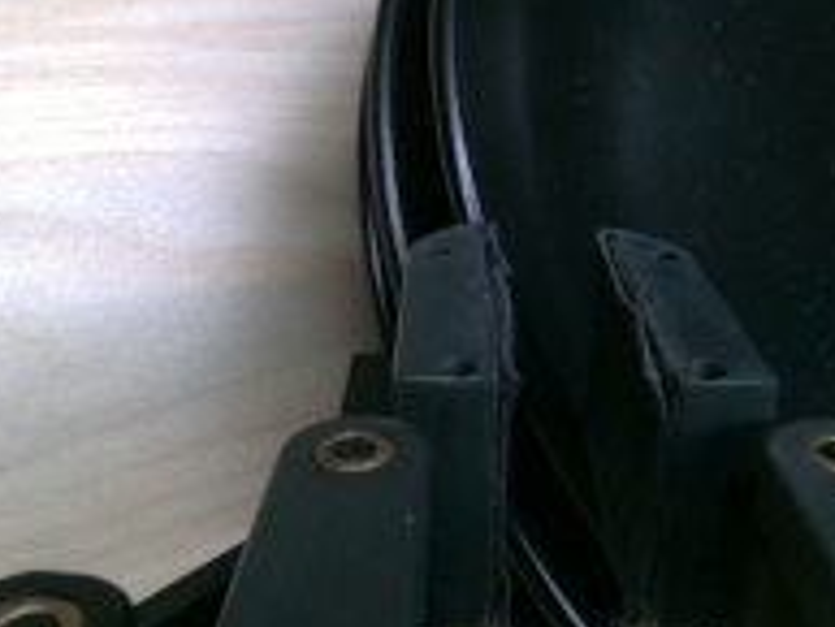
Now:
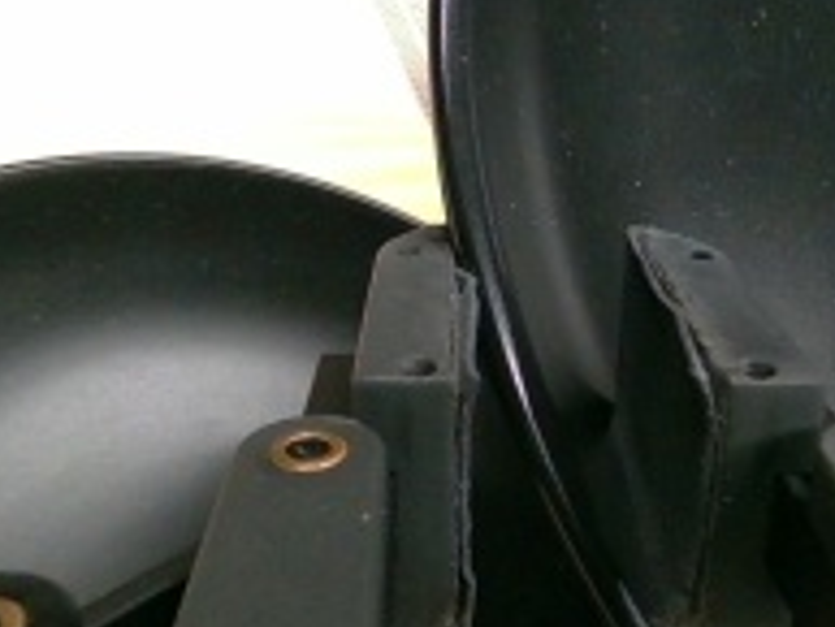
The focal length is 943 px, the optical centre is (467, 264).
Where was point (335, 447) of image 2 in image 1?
on the gripper
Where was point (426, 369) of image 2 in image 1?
on the gripper
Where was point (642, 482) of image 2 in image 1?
on the gripper
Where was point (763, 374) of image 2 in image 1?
on the gripper
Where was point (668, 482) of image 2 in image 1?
on the gripper
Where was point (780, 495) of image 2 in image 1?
on the gripper
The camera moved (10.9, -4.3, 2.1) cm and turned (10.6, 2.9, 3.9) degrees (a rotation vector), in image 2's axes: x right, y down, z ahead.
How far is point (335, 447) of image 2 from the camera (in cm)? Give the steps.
Same point in image 1: it moves with the camera, so can't triangulate
Depth ≈ 7.0 cm
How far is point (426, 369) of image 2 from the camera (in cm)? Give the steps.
Same point in image 1: it moves with the camera, so can't triangulate
Depth ≈ 7.9 cm
